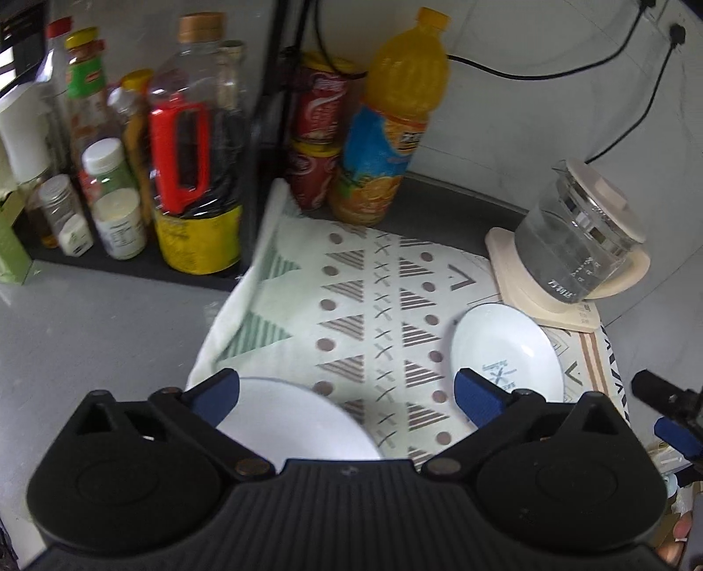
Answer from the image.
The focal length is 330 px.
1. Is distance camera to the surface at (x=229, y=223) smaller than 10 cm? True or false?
False
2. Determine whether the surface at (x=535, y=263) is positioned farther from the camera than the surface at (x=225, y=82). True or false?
True
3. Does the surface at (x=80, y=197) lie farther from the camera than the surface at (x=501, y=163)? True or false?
False
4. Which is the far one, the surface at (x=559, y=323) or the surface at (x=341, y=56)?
The surface at (x=559, y=323)
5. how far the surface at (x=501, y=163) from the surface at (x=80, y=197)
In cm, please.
56.1 cm
